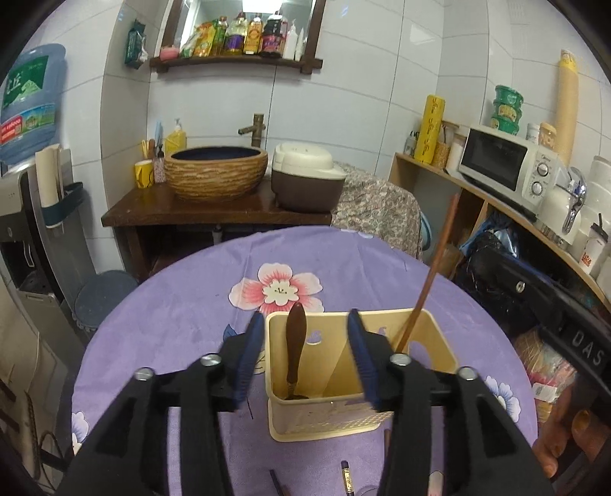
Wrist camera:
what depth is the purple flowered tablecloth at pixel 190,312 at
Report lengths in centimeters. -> 32.5
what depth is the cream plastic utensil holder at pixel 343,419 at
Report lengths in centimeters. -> 15.7
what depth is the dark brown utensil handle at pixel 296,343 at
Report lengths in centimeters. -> 16.4
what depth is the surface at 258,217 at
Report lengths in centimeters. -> 68.3
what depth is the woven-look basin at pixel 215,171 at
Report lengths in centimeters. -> 61.2
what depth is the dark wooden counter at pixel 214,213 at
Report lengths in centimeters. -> 64.2
